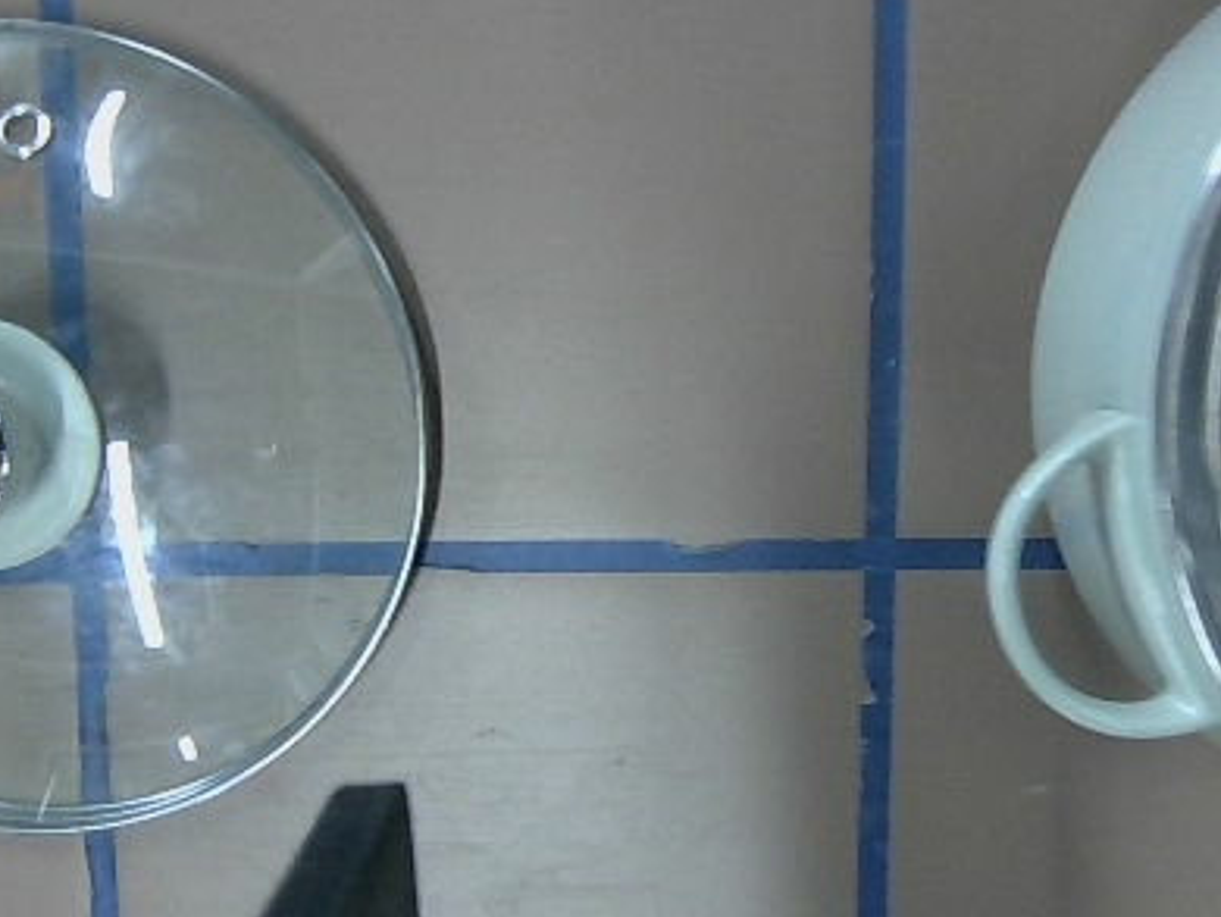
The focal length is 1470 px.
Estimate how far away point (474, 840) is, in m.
0.445
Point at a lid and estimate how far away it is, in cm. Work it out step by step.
Location: (76, 373)
Edge pixels: (75, 29), (75, 827)
Span in the image = 827 − 29 = 798 px
Actual span ≈ 23.6 cm
Distance = focal length × actual span / span in the image = 1470 × 23.6 / 798 = 43.5 cm
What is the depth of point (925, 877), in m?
0.446
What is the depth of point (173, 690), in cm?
44.0
